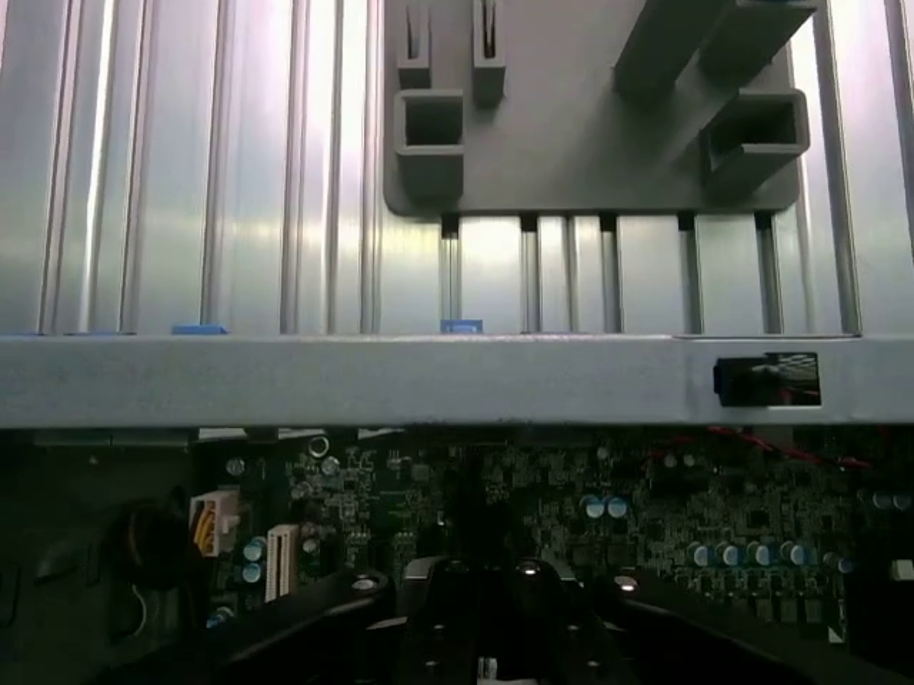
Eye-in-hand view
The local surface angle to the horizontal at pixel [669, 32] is 87°.
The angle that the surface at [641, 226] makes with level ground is 0°.
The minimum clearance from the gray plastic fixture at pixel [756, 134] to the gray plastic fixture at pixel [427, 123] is 11.8 centimetres.
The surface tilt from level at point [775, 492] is 1°.
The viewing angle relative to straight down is 8°.
